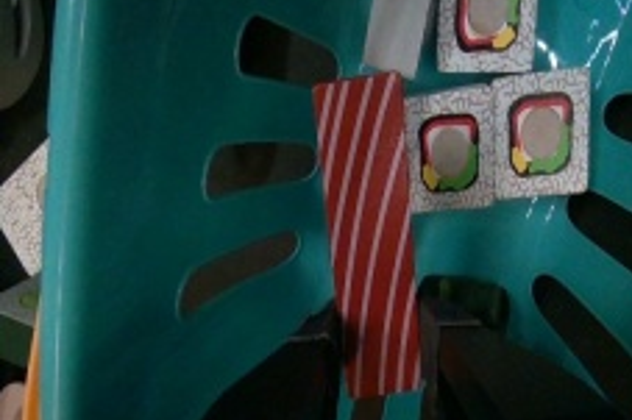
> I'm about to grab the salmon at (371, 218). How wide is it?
2.3 cm
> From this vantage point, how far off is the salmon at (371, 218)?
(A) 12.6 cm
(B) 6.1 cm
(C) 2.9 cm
A
